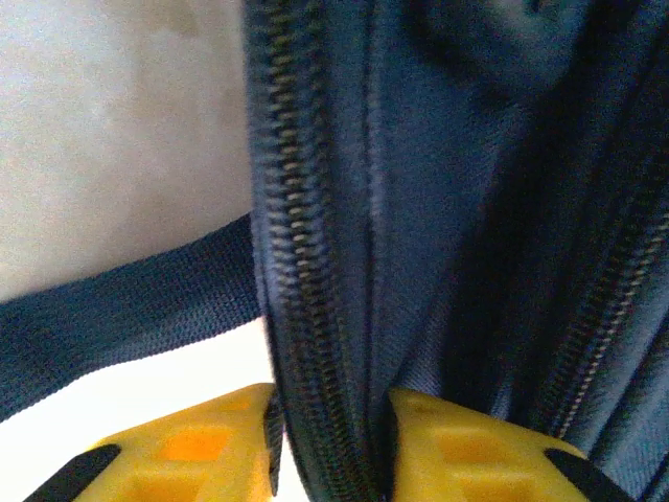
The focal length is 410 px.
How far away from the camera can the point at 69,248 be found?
8.6 centimetres

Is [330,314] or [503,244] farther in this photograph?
[503,244]

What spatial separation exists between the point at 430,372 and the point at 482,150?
0.163 ft

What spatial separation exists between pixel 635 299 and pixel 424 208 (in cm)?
3.8

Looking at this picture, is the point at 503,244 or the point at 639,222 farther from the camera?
the point at 503,244

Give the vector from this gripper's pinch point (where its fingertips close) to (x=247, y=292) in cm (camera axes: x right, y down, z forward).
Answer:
(-2.0, -2.5, 0.4)

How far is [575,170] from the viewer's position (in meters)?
0.076

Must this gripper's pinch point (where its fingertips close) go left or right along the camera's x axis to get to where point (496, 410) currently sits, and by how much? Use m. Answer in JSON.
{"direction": "right", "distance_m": 0.036}

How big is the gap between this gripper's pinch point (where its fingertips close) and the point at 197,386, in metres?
0.043

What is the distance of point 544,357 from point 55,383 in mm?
104

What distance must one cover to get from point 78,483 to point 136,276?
0.047m

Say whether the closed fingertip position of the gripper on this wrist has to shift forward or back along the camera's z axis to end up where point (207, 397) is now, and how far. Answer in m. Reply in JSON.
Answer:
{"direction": "forward", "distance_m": 0.025}

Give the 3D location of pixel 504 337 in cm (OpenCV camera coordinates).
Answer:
(3.8, 1.8, 8.9)

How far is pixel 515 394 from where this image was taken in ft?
0.278

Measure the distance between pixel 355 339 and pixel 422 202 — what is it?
0.097ft

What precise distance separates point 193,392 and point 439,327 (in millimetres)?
71

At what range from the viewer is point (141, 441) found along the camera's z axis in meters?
0.065

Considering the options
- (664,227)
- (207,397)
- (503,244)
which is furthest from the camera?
(207,397)

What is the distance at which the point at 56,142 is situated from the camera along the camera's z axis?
7.7cm

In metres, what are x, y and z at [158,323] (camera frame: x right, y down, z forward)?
(-0.039, 0.016, 0.094)

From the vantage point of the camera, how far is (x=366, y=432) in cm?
7.7

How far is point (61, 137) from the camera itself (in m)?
0.077

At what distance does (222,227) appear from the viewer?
0.098 meters

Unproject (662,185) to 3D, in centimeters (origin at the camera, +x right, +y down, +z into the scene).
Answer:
(5.2, -1.1, 6.3)

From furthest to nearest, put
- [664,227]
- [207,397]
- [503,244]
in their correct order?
[207,397] > [503,244] > [664,227]

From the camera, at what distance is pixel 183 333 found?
96 mm
